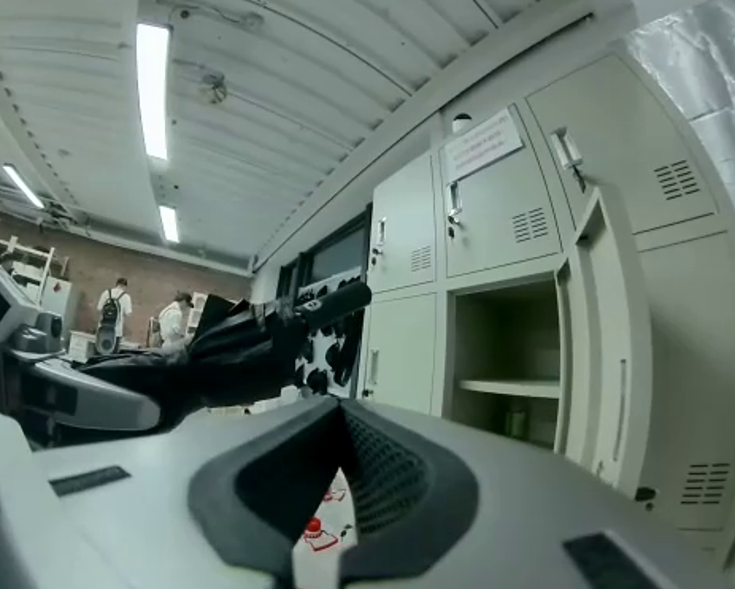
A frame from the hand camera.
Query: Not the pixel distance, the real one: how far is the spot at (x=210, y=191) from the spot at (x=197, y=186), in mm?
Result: Straight line: 164 mm.
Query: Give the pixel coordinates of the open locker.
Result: (x=511, y=361)
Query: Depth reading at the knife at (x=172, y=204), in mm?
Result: This image doesn't seem to have a knife in it.
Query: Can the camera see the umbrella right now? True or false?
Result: True
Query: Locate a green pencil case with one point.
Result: This photo doesn't show any green pencil case.
